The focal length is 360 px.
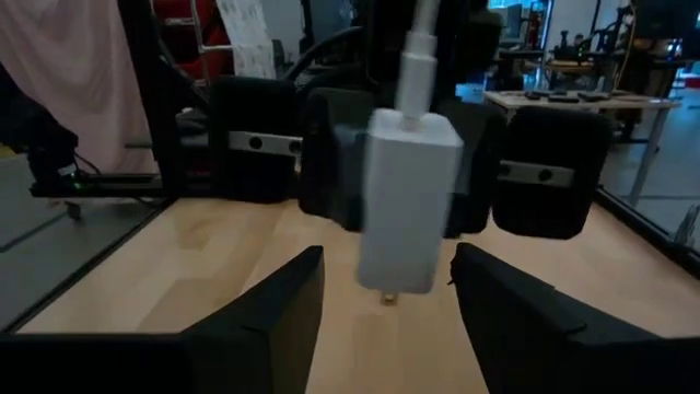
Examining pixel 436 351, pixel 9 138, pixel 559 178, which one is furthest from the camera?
pixel 9 138

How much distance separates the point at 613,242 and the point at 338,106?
480 millimetres

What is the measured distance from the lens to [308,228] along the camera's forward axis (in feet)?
1.68

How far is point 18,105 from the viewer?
565 mm

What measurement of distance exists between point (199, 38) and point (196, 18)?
0.10 m

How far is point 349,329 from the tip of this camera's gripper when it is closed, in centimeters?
24.9

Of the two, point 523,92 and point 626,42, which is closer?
point 523,92

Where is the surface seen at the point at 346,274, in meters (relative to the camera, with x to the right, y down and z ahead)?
(-0.009, 0.090, 0.416)

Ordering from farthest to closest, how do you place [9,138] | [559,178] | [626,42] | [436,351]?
[626,42] > [9,138] > [436,351] > [559,178]

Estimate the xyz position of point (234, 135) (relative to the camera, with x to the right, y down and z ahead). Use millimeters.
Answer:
(-62, -32, 183)

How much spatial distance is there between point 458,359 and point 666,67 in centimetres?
399.1

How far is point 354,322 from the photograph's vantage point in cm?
34.3

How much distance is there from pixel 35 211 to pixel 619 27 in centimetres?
486.3

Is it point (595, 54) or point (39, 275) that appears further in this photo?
point (595, 54)

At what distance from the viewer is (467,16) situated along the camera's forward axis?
187 millimetres

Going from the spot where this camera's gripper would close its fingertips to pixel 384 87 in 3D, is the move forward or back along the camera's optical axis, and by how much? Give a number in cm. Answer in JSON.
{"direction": "forward", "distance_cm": 8.7}

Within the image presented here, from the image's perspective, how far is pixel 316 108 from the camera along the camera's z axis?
0.16 metres

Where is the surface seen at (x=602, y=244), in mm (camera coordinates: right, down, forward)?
(328, 62, 463)

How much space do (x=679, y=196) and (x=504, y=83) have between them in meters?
1.87

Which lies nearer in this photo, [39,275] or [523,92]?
[39,275]

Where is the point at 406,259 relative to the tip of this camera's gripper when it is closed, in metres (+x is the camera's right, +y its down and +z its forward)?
(0.004, -0.001, -0.009)

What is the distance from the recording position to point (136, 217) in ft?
1.85

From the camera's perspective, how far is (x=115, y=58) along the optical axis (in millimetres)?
1714

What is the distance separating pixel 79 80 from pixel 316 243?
2.01 meters

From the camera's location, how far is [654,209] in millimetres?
2304

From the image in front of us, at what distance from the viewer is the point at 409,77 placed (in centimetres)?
9.9

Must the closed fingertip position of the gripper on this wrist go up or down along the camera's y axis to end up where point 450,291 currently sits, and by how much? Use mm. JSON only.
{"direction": "down", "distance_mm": 84}
